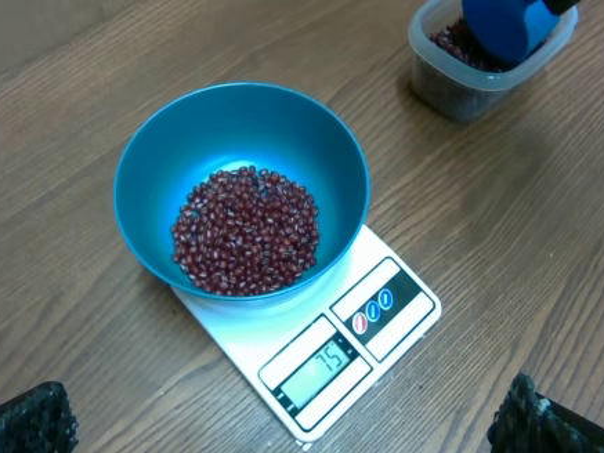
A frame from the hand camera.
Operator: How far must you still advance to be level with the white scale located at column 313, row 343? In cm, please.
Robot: 20 cm or so.
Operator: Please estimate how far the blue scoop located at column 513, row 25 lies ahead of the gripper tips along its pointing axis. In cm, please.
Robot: Estimated 35 cm.
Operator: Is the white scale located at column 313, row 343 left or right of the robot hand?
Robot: From what I can see, right.
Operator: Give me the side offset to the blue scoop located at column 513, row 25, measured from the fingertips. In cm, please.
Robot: Roughly 19 cm to the right.
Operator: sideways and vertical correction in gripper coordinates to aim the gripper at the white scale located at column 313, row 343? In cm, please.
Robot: Shift 2 cm to the right and 14 cm down.
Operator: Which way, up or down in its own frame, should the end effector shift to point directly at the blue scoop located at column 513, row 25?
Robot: For pointing at the blue scoop located at column 513, row 25, the required vertical shift in gripper coordinates is up.
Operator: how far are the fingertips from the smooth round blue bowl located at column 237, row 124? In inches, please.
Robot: It measures 12 in.
